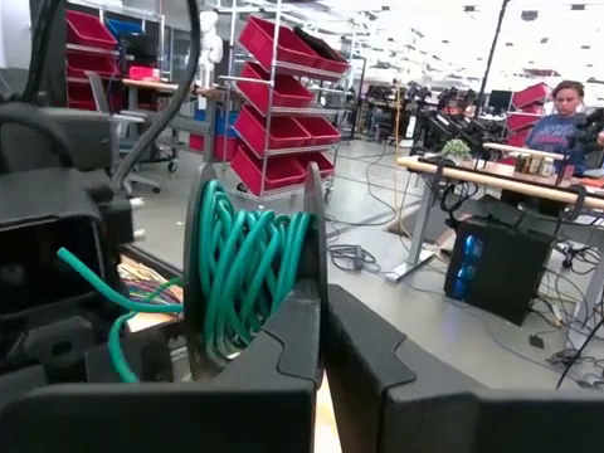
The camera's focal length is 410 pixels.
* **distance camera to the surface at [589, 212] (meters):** 2.09
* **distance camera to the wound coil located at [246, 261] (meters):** 0.11
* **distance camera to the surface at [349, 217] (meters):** 3.69
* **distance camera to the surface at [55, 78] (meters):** 3.58
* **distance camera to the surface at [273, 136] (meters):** 3.25
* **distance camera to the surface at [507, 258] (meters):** 2.28
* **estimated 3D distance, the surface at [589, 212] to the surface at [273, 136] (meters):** 2.12
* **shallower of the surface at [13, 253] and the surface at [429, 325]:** surface at [13, 253]
